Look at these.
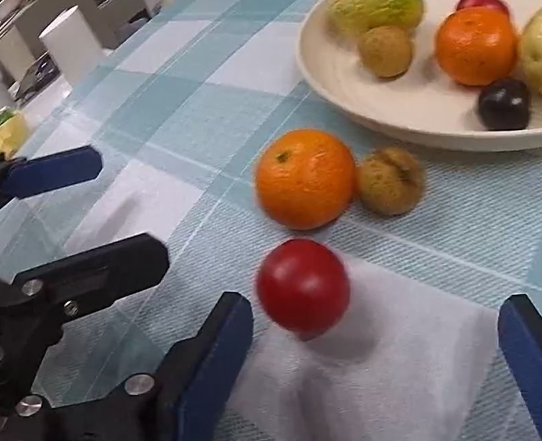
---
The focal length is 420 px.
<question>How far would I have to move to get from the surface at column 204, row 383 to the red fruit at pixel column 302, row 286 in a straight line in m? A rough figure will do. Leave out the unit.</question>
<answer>0.06</answer>
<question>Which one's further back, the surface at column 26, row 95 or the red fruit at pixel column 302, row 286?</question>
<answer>surface at column 26, row 95</answer>
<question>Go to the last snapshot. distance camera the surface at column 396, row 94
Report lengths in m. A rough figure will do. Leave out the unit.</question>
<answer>0.20</answer>
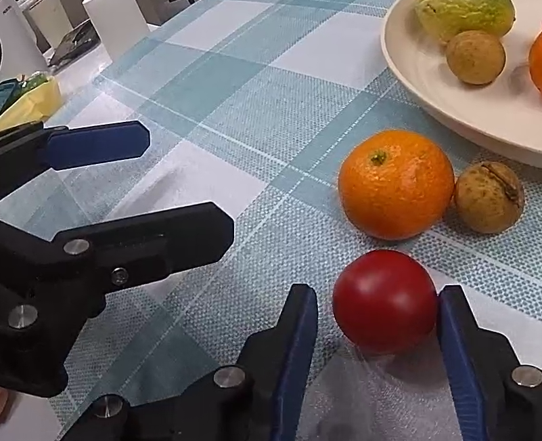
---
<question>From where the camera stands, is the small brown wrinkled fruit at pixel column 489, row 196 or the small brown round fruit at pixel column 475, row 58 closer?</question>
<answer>small brown wrinkled fruit</answer>
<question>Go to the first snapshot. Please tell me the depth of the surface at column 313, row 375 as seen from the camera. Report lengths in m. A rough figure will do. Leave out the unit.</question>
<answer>0.14</answer>
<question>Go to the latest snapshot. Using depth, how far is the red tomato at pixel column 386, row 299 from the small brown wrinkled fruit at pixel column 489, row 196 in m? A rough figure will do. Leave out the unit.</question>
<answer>0.05</answer>
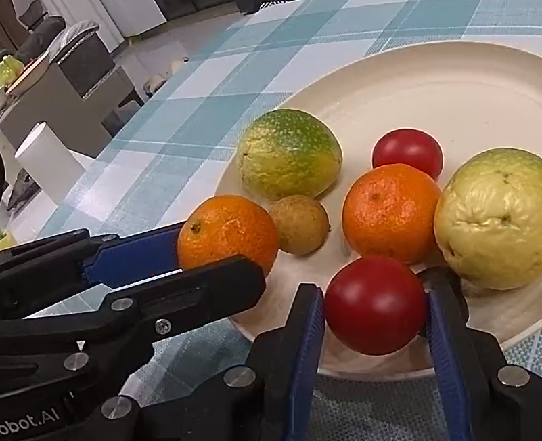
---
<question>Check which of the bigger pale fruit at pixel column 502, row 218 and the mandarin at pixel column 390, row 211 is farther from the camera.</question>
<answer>mandarin</answer>
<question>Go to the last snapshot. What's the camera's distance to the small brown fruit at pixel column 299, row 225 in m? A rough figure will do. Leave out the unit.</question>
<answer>0.19</answer>
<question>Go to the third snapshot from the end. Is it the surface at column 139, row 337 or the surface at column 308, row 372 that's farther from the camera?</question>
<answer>surface at column 139, row 337</answer>
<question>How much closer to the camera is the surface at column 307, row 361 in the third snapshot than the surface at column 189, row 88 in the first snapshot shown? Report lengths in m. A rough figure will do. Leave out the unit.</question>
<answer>0.20</answer>
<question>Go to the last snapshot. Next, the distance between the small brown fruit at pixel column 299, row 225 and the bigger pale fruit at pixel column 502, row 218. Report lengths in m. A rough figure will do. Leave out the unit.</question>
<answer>0.10</answer>
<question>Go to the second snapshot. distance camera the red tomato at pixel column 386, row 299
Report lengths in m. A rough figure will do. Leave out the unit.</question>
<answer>0.11</answer>
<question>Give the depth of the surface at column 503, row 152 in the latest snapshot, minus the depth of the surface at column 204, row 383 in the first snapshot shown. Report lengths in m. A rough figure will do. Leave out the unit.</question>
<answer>0.04</answer>
